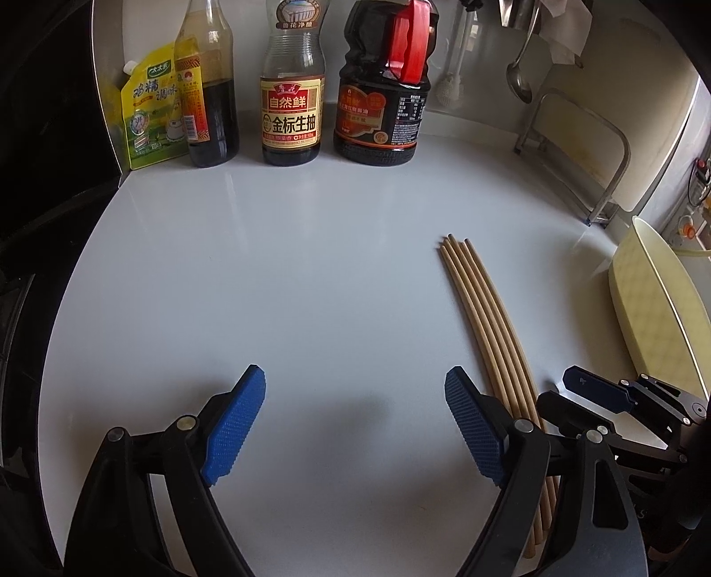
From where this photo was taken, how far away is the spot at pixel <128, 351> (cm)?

approximately 12.9 cm

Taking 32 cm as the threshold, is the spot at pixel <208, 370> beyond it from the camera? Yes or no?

no

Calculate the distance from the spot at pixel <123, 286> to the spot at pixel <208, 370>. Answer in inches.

approximately 4.4 in

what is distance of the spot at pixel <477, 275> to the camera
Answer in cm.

approximately 19.4 cm

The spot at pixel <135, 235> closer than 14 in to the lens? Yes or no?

yes

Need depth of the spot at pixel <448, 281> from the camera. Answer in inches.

approximately 7.5 in

